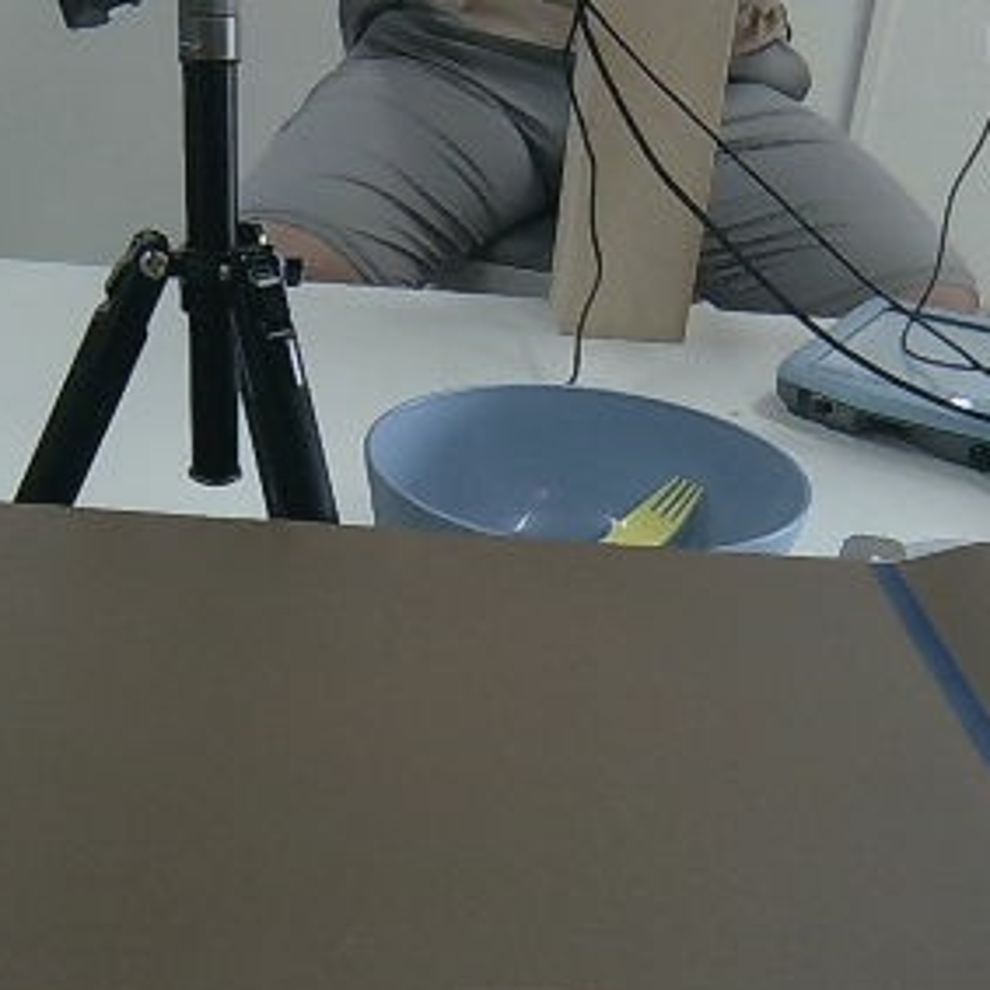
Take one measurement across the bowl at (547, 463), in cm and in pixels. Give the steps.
True size: about 19.5 cm
Edge pixels: (365, 449), (805, 480)
Apparent size = sqrt((805 - 365)^2 + (480 - 449)^2) = 441 px
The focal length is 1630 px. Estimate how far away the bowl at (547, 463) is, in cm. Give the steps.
Distance = focal length * true size / apparent size = 1630 * 19.5 / 441 = 72.1 cm
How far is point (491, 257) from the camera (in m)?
1.462
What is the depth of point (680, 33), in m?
1.078
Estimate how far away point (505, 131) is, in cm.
143.4
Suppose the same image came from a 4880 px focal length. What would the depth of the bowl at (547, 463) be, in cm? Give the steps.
Distance = focal length * true size / apparent size = 4880 * 19.5 / 441 = 215.8 cm
